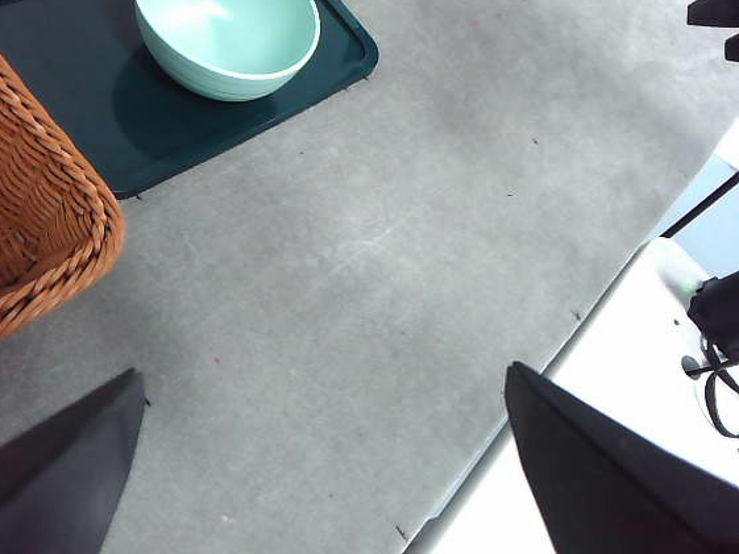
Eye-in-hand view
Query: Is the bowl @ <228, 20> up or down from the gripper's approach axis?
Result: For pointing at the bowl @ <228, 20>, the required vertical shift in gripper coordinates is up.
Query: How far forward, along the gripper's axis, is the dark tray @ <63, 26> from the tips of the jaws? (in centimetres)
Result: Close to 31.3 centimetres.
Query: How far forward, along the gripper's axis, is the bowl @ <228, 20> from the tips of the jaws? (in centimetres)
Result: Close to 36.7 centimetres.
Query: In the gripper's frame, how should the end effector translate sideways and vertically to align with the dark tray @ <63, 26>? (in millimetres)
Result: It's 174 millimetres to the left and 63 millimetres up in the gripper's frame.
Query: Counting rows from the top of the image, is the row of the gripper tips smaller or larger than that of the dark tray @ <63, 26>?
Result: The row number is larger for the gripper tips.
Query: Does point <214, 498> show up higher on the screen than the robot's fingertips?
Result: No.
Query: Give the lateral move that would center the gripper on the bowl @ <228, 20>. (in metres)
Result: Something like 0.074 metres to the left.
